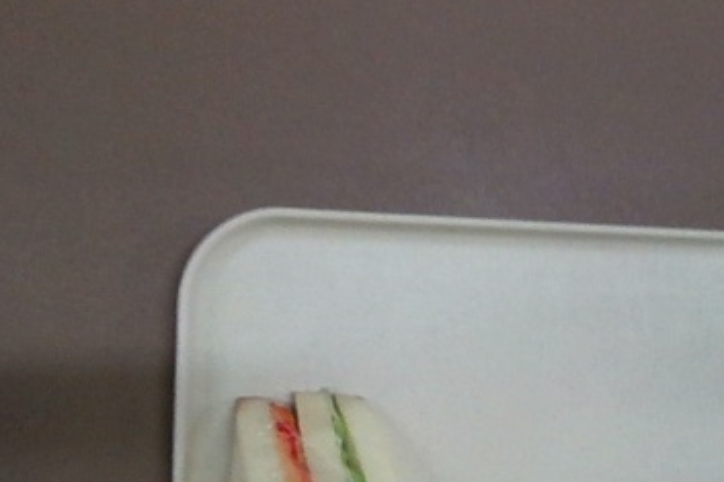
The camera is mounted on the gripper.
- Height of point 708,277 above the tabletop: 0.000 meters
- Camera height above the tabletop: 0.283 meters
